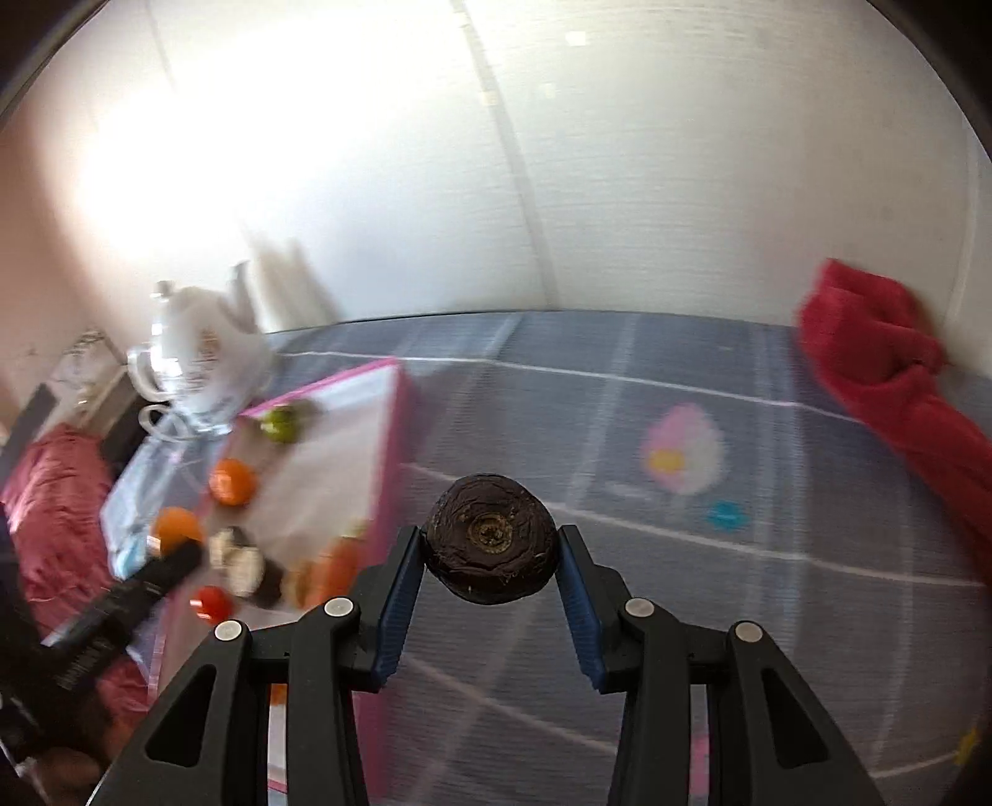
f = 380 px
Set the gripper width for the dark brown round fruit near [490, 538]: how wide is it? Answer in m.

0.042

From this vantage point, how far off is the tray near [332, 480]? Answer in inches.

10.3

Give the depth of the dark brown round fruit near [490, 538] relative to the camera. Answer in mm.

109

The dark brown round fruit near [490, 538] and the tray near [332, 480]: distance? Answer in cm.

19.2

